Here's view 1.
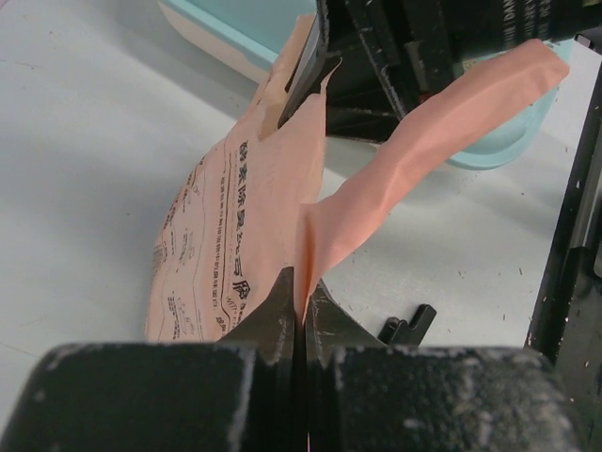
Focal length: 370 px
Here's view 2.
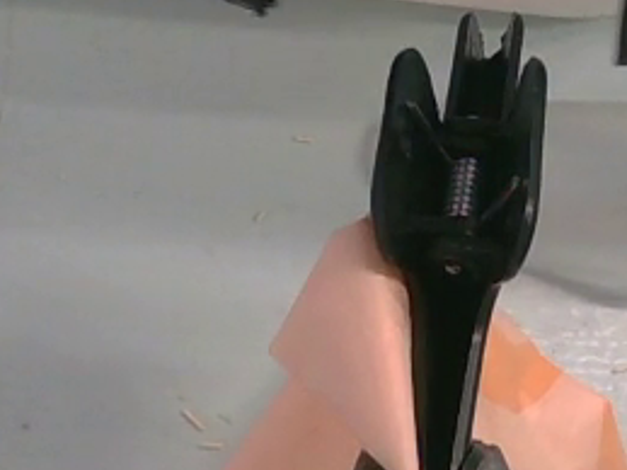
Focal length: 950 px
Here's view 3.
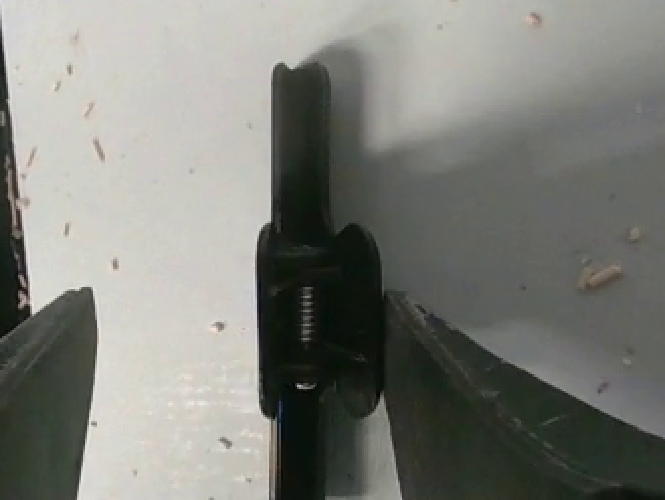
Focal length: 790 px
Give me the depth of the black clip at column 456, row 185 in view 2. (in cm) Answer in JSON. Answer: {"estimate_cm": 14.2}
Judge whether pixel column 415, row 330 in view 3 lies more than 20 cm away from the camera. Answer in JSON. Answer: {"estimate": false}
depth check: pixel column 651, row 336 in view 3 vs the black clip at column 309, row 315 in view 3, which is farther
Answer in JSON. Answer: {"estimate": "black clip at column 309, row 315 in view 3"}
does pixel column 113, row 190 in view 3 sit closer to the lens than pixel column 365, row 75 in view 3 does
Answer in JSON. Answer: {"estimate": false}
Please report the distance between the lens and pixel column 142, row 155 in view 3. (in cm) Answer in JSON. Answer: {"estimate_cm": 22.1}
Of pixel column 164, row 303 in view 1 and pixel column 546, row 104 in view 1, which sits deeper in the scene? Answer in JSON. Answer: {"estimate": "pixel column 546, row 104 in view 1"}
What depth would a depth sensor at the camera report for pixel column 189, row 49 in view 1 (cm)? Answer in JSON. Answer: {"estimate_cm": 42.8}
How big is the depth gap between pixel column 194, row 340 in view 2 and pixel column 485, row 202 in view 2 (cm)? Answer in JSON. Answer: {"estimate_cm": 15.9}
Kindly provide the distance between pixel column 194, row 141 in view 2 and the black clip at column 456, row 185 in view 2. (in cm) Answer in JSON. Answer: {"estimate_cm": 19.2}
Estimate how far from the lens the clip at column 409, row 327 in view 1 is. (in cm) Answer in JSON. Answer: {"estimate_cm": 40.2}
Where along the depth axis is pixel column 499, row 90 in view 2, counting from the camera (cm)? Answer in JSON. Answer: {"estimate_cm": 15.3}
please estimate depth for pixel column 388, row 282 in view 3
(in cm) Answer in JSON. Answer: {"estimate_cm": 16.9}
